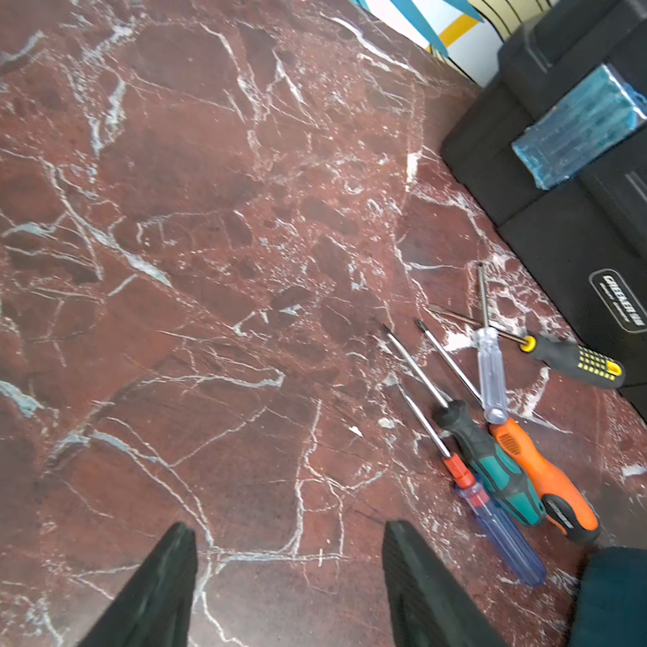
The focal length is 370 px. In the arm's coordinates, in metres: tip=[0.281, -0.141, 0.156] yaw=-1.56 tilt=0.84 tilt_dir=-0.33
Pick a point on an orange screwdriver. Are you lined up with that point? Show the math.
Orange screwdriver: at (569, 512)
Going straight down, the gripper lands at: (204, 489)
Gap right in the image: about 0.262 m
Gap up in the image: about -0.021 m
Image right, in the arm's axes = (cos(yaw), sin(yaw)) = (cos(-1.56), sin(-1.56)) = (0.011, -1.000)
Image up, in the arm's axes = (-sin(yaw), cos(yaw)) = (1.000, 0.011)
Move = gap right * image right + gap up * image up = 0.262 * (0.011, -1.000) + (-0.021) * (1.000, 0.011) = (-0.018, -0.262) m
New position = tip + move = (0.281, -0.141) + (-0.018, -0.262) = (0.263, -0.403) m
Length of the move = sqrt((-0.018)^2 + (-0.262)^2) = 0.263 m
Lined up (within 0.02 m)? 0.263 >= 0.02, so no
